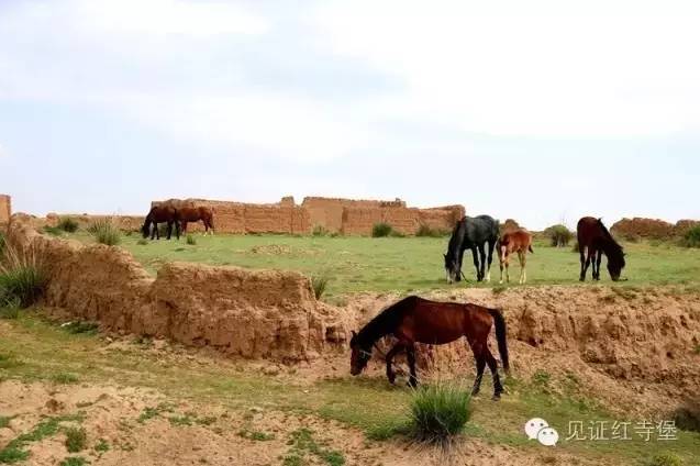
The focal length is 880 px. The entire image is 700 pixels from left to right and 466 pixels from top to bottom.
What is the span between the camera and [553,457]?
37.0 ft

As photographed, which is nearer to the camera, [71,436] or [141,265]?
[71,436]

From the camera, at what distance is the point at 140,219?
36.6 metres

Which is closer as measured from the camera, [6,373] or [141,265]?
[6,373]

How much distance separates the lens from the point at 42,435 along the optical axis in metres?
10.8

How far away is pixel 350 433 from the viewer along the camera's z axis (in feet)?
37.9

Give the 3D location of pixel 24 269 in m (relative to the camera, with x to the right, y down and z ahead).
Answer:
(-6.47, 0.73, 17.57)

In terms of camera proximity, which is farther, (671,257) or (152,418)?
(671,257)

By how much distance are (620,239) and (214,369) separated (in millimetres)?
25675

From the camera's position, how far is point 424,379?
13.9 metres

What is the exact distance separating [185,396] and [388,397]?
302 centimetres

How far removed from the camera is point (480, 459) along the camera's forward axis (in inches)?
439

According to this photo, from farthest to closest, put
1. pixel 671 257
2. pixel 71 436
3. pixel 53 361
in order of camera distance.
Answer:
pixel 671 257 → pixel 53 361 → pixel 71 436

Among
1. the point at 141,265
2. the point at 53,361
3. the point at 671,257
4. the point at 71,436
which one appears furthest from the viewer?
the point at 671,257

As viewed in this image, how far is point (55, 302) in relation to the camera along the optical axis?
17.1 metres

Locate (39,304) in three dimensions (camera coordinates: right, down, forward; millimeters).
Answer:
(-6077, 1407, 17269)

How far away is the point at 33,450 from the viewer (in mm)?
10580

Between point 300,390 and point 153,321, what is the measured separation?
3.18m

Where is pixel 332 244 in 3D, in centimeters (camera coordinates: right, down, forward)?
(-53, 35, 2677)

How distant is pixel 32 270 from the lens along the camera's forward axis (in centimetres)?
1752

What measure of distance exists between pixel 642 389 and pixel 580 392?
1.61 meters

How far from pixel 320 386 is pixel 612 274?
833 cm

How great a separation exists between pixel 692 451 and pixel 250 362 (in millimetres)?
6793
